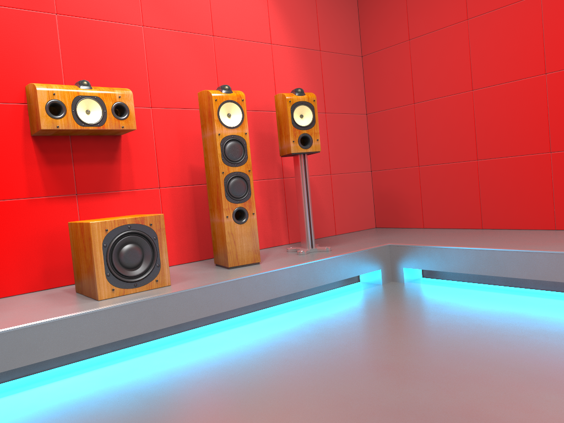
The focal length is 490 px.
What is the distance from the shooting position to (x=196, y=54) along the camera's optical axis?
3236 millimetres

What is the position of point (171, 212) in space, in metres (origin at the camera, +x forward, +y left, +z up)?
(3.10, 0.71, -0.01)

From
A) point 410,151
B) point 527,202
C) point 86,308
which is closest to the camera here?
point 86,308

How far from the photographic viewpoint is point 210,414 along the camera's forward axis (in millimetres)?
1535

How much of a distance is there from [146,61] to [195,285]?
149 cm

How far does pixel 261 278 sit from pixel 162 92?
1.38 metres

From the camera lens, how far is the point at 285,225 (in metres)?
3.68

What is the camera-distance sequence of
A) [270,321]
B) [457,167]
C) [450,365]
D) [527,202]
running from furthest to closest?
[457,167], [527,202], [270,321], [450,365]

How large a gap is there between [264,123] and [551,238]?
6.61 feet

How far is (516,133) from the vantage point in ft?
10.8

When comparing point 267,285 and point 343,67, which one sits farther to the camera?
point 343,67

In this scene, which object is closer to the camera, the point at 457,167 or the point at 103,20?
the point at 103,20

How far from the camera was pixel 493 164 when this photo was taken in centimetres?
343

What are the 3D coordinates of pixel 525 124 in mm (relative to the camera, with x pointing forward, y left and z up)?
(3231, -1612, 574)

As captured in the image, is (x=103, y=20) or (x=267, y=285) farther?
(x=103, y=20)

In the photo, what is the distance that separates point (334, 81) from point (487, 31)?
1.20 metres

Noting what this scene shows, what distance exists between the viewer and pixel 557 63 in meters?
3.04

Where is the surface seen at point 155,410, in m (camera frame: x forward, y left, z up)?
(1.60, 0.42, -0.65)

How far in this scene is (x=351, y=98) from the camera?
416cm

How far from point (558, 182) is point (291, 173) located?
1804 millimetres

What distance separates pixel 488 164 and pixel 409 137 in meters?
0.71

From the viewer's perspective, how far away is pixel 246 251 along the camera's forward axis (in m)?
2.82

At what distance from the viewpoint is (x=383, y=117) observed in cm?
414
